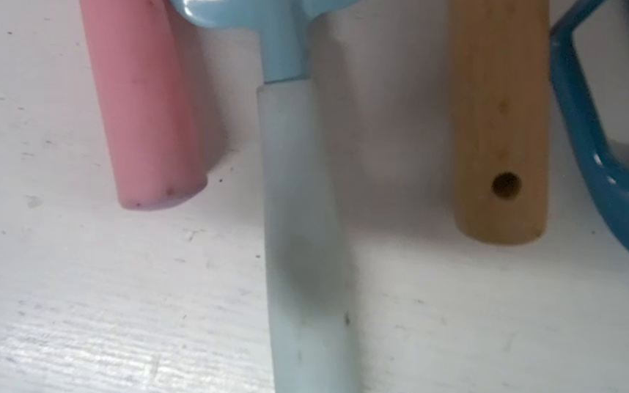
[request] The spot at (405,280) is how far from the spot at (41,259) in cm? Round it. Digits only.
[reply] 11
[request] The spot at (129,84) is how far from the spot at (175,255) in cm? Round it. Digits only.
[reply] 5
[request] The spot at (316,361) is how far from the spot at (399,386) in cm? Round it. Digits only.
[reply] 4
[request] The spot at (175,255) is how far from the camera in cm? Round it. Digits only.
[reply] 15
[request] Could you figure out which of the spot at (129,84) and the spot at (610,387) is farther away?
[reply] spot at (610,387)
